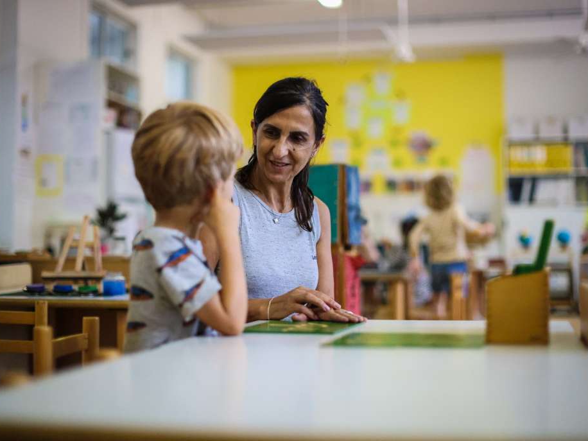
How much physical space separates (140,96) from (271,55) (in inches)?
130

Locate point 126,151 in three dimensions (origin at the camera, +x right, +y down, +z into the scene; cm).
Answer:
(-155, -64, 653)

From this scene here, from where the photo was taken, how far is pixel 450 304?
6.02 m

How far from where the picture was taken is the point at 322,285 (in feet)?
6.81

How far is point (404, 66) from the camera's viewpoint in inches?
390

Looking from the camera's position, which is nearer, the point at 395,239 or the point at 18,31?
the point at 18,31

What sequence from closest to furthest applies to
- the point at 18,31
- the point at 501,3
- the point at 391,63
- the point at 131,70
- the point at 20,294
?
the point at 20,294, the point at 18,31, the point at 131,70, the point at 501,3, the point at 391,63

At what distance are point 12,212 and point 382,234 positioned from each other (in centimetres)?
527

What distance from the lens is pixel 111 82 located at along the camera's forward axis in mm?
6691

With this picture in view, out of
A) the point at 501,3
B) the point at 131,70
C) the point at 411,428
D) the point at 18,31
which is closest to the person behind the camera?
the point at 411,428

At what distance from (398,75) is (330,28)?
2.81m

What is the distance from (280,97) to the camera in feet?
6.14

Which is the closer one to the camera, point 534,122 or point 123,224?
point 123,224

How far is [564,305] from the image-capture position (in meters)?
7.39

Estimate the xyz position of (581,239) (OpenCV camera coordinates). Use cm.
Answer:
(348, 23, 855)

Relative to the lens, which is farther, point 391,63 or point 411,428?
point 391,63

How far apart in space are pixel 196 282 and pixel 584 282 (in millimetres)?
863

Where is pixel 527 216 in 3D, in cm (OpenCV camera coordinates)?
(306, -6, 926)

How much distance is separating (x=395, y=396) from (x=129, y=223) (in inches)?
232

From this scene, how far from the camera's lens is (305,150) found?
6.27 feet

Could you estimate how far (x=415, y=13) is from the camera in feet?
28.7

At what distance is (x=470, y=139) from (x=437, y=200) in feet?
12.4

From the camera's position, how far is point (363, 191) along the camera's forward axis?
9880mm
